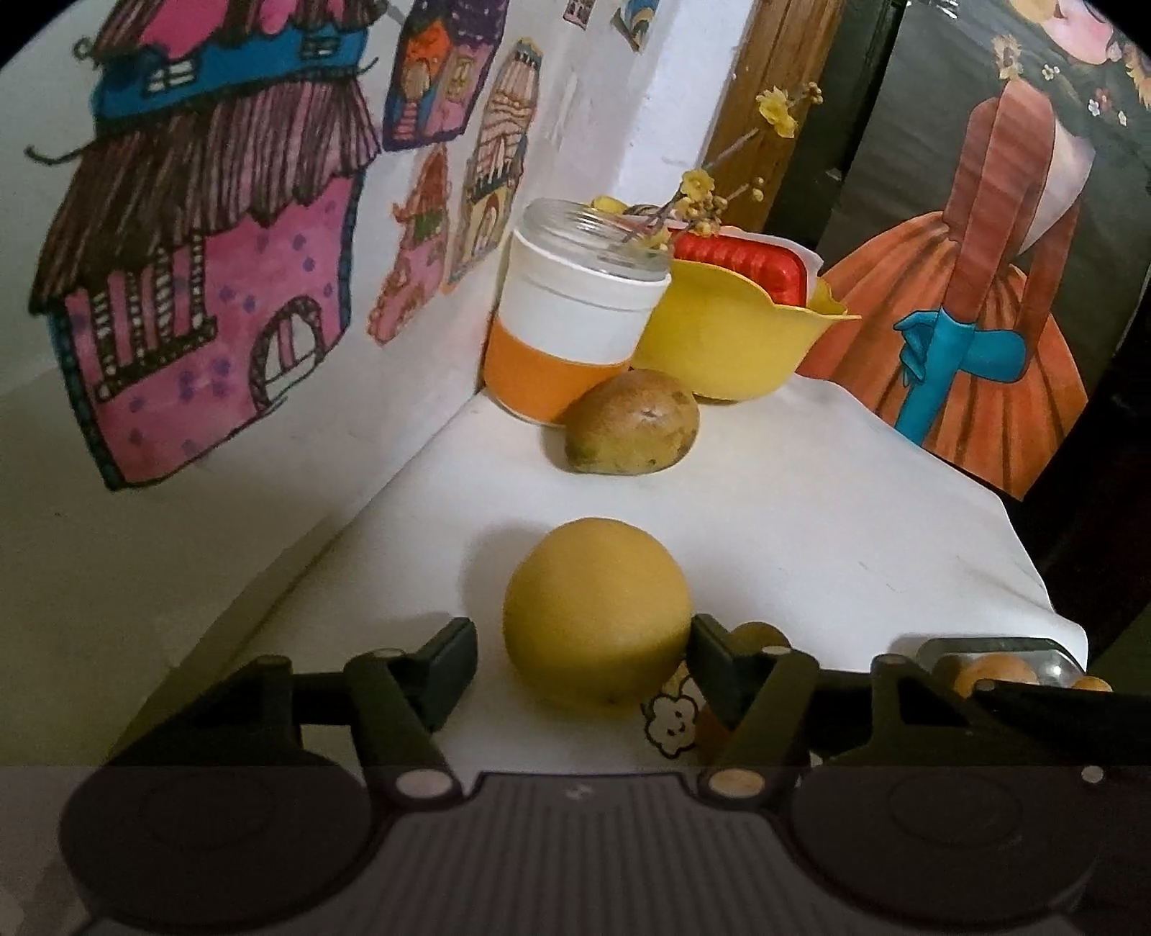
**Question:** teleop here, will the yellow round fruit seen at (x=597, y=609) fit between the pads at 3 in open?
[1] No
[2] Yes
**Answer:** 2

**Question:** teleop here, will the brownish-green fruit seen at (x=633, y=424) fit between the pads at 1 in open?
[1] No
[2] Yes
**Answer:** 1

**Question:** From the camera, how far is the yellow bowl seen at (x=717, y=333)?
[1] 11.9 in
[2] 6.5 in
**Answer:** 1

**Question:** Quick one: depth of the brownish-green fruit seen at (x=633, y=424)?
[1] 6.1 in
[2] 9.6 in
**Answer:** 2

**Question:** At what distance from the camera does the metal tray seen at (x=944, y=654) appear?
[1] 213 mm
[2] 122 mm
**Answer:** 1

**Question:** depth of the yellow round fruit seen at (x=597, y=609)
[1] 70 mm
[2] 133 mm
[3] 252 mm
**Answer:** 2

